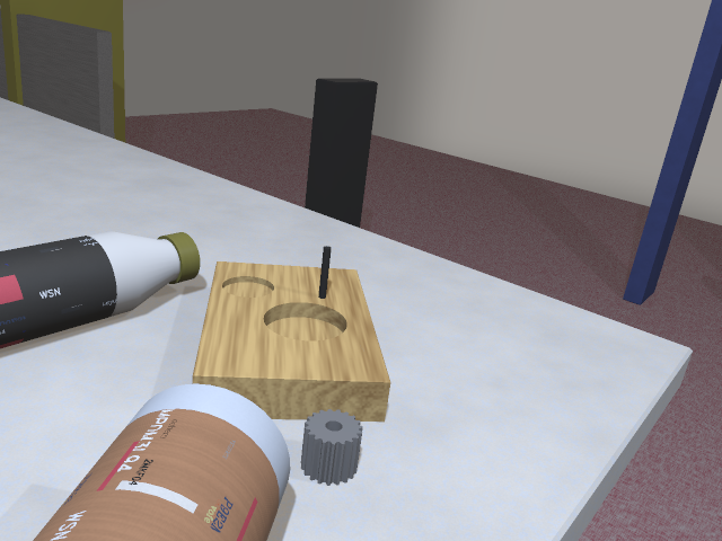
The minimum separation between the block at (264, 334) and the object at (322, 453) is 2.0 centimeters.
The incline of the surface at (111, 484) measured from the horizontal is 18 deg.
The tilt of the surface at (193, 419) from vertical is 87 deg.
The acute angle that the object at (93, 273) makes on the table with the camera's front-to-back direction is 38 deg.
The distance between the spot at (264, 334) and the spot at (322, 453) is 8.6 centimeters.
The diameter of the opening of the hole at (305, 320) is 4.4 centimeters.
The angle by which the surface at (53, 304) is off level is 85 deg.
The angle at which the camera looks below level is 22 deg.
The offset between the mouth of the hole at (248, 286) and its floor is 0.4 centimeters.
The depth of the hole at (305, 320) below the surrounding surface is 0.9 centimeters.
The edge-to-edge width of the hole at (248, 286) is 3.0 centimeters.
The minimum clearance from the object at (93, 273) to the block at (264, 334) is 0.9 centimeters.
